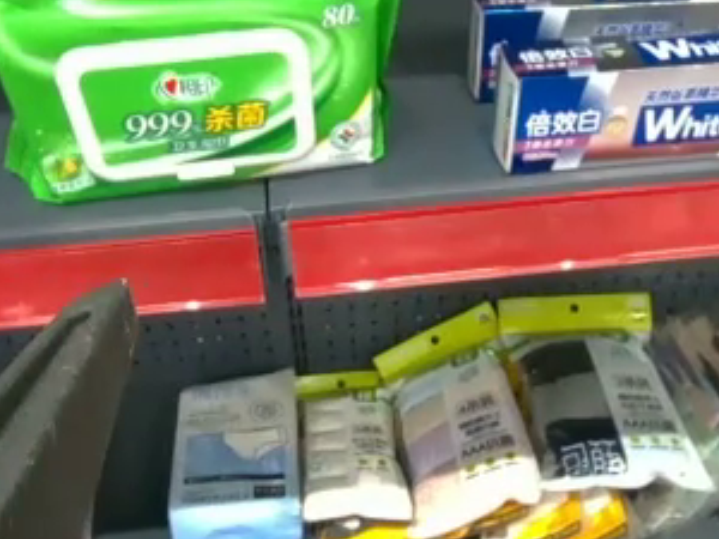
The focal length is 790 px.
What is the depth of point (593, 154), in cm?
44.5
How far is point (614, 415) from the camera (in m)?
0.799
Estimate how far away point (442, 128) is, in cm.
48.1
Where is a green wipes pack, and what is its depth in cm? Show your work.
Position in the image: (178, 61)
Edges: (2, 89), (388, 52)
Size in pixels = √((388 − 2)² + (89 − 52)²) = 388 px
Real size ≈ 18.9 cm
Distance from the camera = focal length × real size / size in pixels = 790 × 18.9 / 388 = 38.5 cm
